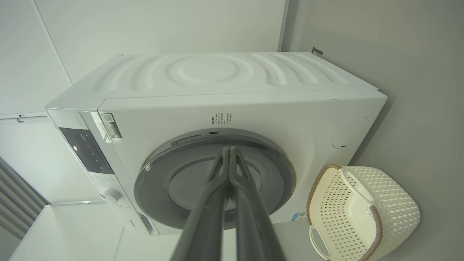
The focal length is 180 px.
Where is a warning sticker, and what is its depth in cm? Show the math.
Position in the image: (221, 118)
Edge pixels: (211, 118), (231, 118)
Apparent span = 231 − 211 = 20 px
Real span ≈ 4.4 cm
Depth = focal length × real span / apparent span = 180 × 4.4 / 20 = 39.6 cm
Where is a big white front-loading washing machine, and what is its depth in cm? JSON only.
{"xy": [147, 118], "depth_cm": 37.8}
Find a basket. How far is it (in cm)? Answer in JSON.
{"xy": [353, 226], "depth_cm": 56.7}
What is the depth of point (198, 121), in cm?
39.0
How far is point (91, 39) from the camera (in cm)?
77.5
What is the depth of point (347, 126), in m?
0.443
